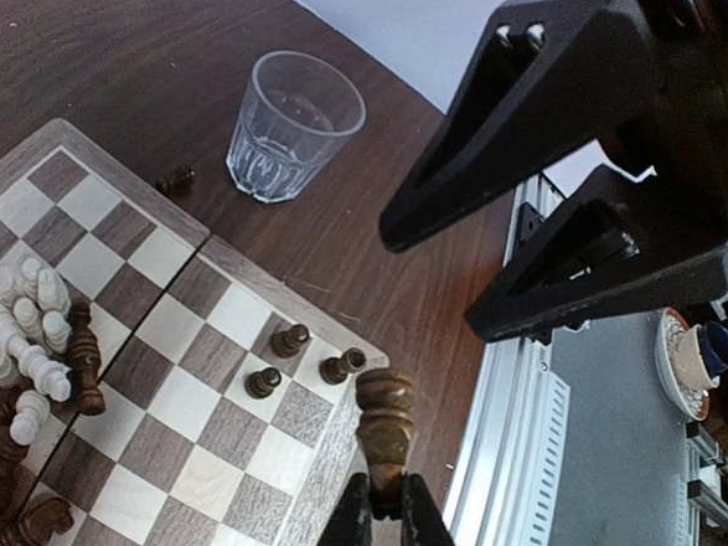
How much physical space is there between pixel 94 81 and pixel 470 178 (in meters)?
0.340

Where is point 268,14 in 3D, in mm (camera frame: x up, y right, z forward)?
(314, -119, 435)

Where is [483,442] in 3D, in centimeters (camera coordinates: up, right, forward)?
(-14.0, 9.7, 31.6)

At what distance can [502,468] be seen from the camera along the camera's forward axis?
1.026ft

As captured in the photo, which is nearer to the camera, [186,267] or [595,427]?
[186,267]

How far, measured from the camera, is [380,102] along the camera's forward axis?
0.460 m

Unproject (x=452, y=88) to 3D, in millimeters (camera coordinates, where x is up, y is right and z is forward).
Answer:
(261, 123, 545)

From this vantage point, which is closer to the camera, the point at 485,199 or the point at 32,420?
the point at 485,199

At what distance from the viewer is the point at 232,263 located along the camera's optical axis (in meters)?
0.247

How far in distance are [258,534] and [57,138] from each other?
0.878 feet

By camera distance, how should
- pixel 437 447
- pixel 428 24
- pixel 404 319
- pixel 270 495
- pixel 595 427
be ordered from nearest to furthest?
pixel 270 495
pixel 437 447
pixel 404 319
pixel 595 427
pixel 428 24

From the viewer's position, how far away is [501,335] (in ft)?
0.392

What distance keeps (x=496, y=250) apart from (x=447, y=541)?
1.354ft

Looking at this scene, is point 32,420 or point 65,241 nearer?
point 32,420

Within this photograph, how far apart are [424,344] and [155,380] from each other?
209 mm

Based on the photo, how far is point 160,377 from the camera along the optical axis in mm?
196

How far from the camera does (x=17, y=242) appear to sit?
0.587ft

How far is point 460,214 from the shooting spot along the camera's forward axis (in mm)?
93

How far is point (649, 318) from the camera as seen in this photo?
24.23 inches

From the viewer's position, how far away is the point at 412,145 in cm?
45.3

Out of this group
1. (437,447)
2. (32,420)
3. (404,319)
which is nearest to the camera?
(32,420)

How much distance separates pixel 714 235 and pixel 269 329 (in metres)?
0.222

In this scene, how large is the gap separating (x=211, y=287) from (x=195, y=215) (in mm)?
71
